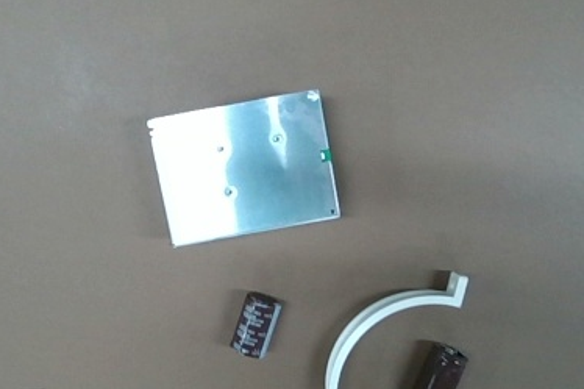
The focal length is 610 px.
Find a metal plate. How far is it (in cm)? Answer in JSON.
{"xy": [247, 166], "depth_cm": 45.8}
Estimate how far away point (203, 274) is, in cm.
50.5
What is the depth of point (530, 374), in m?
0.515
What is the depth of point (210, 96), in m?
0.489
